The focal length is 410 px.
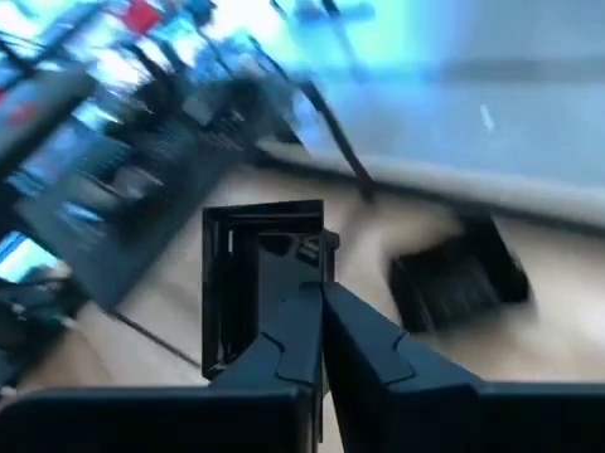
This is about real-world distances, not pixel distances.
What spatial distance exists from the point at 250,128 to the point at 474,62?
1.793 meters

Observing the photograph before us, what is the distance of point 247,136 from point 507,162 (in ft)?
4.225

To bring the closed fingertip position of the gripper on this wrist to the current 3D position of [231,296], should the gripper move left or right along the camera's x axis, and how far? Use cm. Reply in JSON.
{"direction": "left", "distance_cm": 2.9}

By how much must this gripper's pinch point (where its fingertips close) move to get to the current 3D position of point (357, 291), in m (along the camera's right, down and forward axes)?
(0.040, 0.037, 0.242)

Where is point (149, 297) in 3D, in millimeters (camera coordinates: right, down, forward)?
(-185, 86, 484)

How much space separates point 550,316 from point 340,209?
8.29 inches

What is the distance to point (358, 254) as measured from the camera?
0.376 m

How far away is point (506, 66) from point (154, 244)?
1.806 meters

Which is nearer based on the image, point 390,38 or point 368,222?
point 368,222

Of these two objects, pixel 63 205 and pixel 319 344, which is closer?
pixel 319 344

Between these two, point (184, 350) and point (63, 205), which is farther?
point (184, 350)

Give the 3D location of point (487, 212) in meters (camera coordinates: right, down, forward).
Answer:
(0.146, -0.011, 0.332)

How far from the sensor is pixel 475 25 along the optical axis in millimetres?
1964

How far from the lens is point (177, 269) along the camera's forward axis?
1.615ft

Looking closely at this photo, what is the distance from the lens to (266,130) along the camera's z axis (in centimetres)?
30.0

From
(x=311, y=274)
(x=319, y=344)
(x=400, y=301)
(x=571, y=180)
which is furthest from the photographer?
(x=571, y=180)

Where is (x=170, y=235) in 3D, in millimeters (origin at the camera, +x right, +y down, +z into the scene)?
(-87, 6, 267)

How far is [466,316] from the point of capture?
0.289 meters

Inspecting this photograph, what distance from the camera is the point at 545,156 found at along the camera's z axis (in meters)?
1.310

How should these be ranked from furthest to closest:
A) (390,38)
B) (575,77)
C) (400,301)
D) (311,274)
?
(390,38), (575,77), (400,301), (311,274)

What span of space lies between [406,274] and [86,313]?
430 millimetres

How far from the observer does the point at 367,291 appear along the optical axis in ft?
1.138

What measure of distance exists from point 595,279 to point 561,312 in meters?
0.031

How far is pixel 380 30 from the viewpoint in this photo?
87.68 inches

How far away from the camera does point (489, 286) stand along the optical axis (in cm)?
28.4

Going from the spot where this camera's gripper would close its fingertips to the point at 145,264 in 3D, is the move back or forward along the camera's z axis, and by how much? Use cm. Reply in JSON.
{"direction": "forward", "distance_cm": 15.0}

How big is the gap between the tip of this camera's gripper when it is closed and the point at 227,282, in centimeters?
3.5
